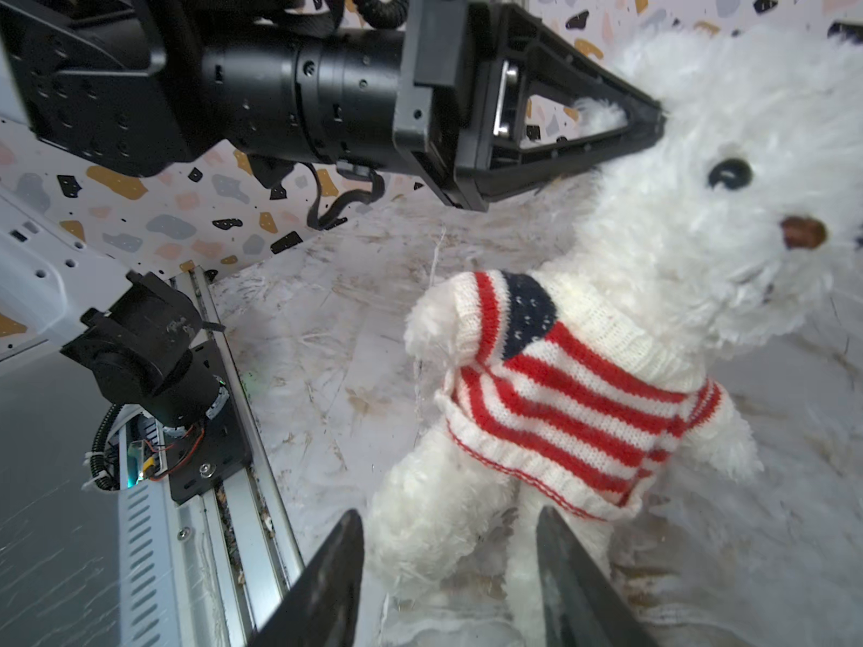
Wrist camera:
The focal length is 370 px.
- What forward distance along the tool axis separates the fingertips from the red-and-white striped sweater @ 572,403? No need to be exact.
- 7 centimetres
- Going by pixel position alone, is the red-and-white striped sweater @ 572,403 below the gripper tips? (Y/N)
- N
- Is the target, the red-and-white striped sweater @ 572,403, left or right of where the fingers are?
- right
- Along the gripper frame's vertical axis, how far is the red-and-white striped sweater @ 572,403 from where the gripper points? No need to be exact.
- 2 centimetres down
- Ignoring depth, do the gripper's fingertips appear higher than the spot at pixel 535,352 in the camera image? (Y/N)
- N
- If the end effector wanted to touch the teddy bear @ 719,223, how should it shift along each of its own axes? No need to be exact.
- 10 centimetres right, 6 centimetres up, 7 centimetres forward
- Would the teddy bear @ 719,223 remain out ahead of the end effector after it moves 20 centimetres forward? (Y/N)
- N
